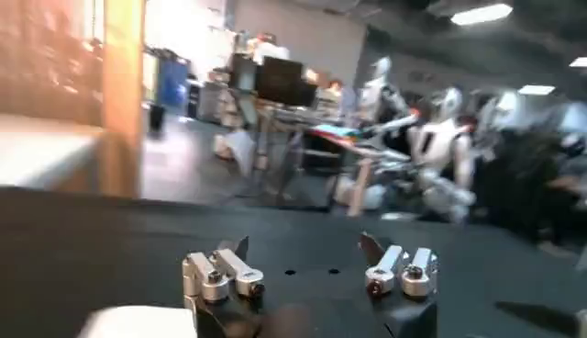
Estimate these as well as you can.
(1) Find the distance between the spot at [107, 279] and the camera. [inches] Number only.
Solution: 14.5
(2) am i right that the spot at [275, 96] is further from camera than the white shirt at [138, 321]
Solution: yes
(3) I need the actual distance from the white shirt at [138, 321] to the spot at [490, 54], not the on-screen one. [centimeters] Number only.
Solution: 676.0
